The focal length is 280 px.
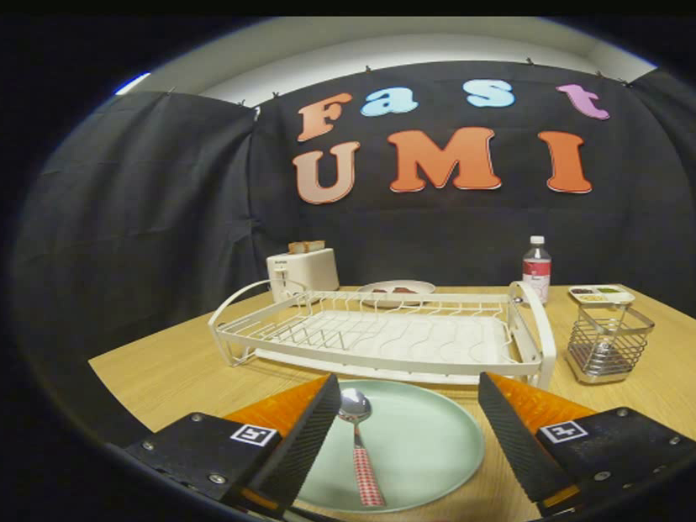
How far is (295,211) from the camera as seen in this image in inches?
39.79

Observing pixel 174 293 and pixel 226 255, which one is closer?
pixel 174 293

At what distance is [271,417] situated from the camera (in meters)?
0.10

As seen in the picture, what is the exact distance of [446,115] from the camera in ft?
2.42

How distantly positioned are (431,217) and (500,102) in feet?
1.71

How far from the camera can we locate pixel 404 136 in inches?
31.69

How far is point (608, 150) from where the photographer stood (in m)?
0.50

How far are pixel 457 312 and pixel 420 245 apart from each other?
35.8 centimetres

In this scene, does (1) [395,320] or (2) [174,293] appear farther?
(2) [174,293]

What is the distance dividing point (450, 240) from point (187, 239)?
2.948 ft

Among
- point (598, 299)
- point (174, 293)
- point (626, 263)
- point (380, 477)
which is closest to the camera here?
point (380, 477)

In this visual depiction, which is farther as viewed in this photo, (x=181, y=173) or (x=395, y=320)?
(x=181, y=173)

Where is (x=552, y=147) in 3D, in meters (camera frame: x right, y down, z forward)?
(0.590, -0.425, 0.598)

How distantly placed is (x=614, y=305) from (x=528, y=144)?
0.59 metres

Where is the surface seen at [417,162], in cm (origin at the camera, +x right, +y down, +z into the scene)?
(20.3, -35.9, 79.7)

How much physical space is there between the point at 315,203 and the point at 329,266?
1.078ft

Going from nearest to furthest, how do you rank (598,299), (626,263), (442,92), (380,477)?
(380,477), (598,299), (626,263), (442,92)

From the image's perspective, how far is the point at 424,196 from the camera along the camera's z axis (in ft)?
2.62

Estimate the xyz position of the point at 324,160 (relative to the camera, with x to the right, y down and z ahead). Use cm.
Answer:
(-10.0, -41.5, 94.1)

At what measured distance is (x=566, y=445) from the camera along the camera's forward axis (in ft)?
0.14

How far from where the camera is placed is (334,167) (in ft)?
3.03

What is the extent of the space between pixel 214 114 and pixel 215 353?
42.59 inches

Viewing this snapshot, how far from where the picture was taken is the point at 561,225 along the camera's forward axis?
0.62 meters
